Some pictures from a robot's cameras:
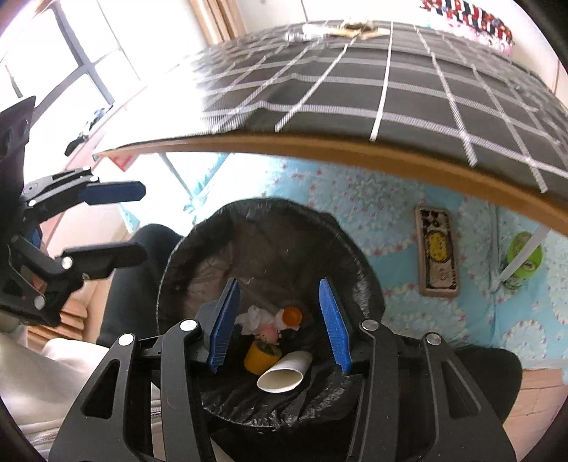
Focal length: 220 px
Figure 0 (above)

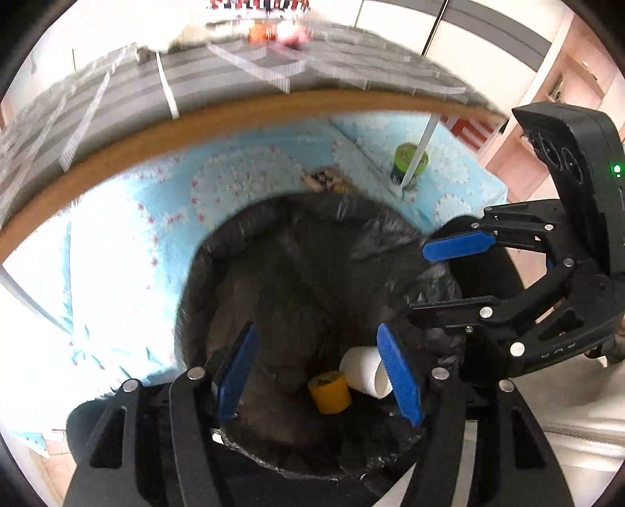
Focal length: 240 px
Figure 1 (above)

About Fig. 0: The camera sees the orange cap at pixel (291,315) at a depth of 31.5 centimetres.
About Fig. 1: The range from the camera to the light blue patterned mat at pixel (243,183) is 38.0 centimetres.
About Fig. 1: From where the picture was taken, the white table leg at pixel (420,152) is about 36.9 centimetres away.
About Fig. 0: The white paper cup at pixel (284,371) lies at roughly 22.2 centimetres from the camera.
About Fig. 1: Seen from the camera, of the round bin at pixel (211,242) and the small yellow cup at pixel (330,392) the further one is the small yellow cup.
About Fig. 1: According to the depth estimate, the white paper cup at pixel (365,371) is 24.6 centimetres from the camera.
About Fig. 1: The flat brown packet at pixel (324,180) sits 43.2 centimetres from the camera.
